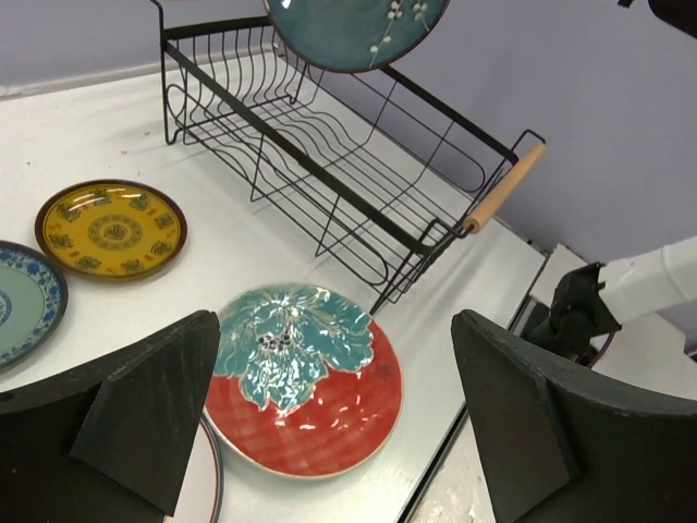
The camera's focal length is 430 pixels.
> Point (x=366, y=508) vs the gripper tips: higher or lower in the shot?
lower
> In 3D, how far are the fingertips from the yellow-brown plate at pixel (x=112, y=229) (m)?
0.433
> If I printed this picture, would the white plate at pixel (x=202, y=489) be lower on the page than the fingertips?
yes
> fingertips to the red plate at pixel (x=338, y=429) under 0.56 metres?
yes
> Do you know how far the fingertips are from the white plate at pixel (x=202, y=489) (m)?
0.285
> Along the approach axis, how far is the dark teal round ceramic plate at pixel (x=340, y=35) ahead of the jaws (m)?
0.392
